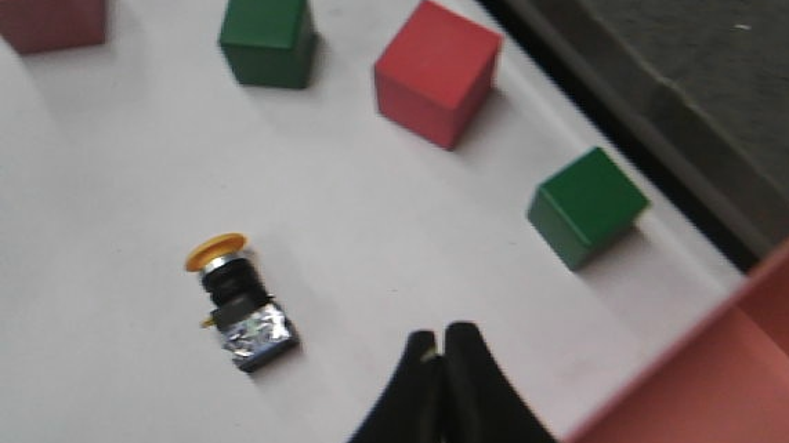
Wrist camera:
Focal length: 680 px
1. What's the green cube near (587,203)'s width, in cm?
6.4 cm
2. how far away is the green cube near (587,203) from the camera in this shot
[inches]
15.5 in
